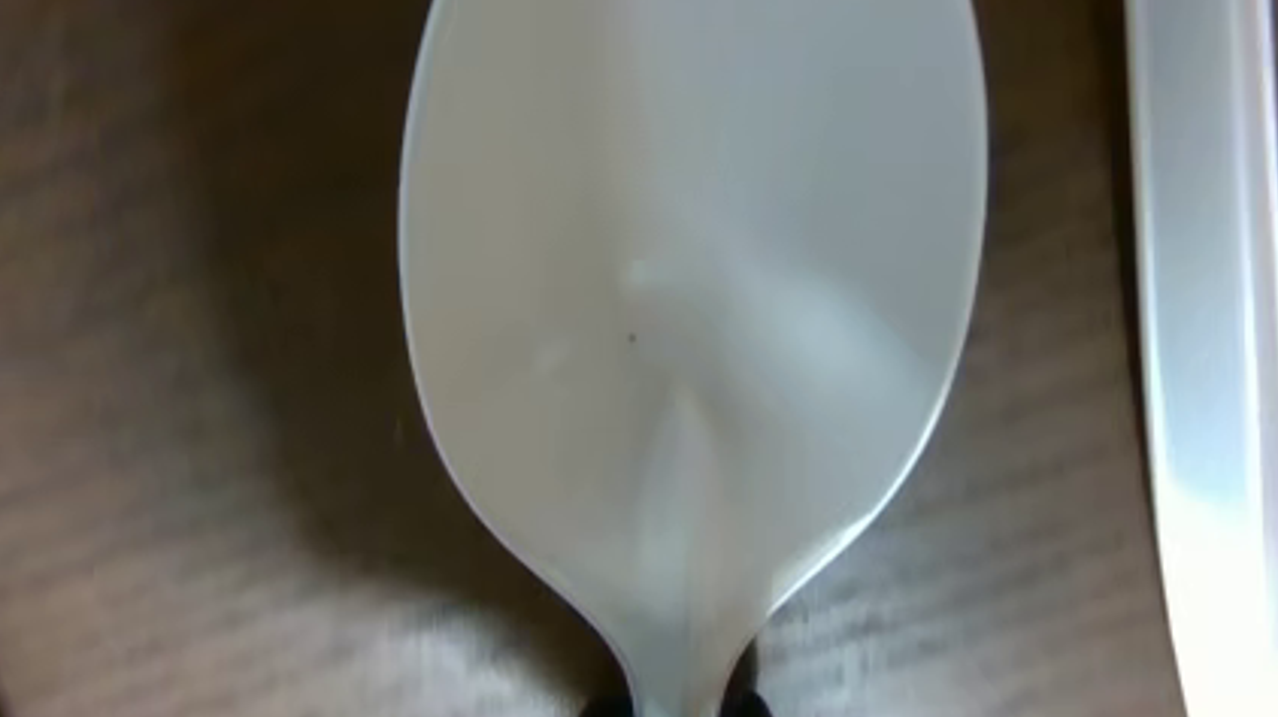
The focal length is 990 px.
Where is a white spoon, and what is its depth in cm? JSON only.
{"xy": [691, 189], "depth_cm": 7.2}
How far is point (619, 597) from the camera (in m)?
0.088
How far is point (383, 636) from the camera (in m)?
0.091
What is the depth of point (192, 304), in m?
0.076
